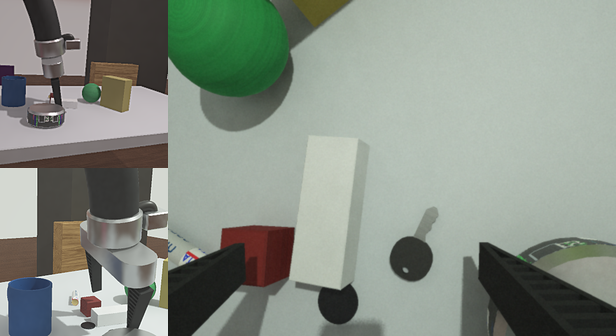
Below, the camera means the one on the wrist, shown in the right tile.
The ball at 227,44 is how far from the camera?
1) 0.22 meters 2) 0.35 meters 3) 0.15 meters
3
Which is closest to the camera between the block at 330,211 and the battery at 182,249?
1) the block 2) the battery
1
Next, the distance between the block at 330,211 and the coin at 338,304.
1) 0.01 meters 2) 0.12 meters 3) 0.06 meters 4) 0.03 meters
3
Please estimate how far the battery at 182,249 lies from the ball at 227,44.
1) 0.06 meters 2) 0.26 meters 3) 0.13 meters
3
The coin at 338,304 is how far from the camera?
1) 0.27 meters 2) 0.17 meters 3) 0.44 meters
2
how far away is the point at 499,132 from the camera in this shot
1) 0.32 meters 2) 0.16 meters
2
Where along the depth axis is the cube at 262,251, counting from the camera?
1) 0.16 meters 2) 0.30 meters
1
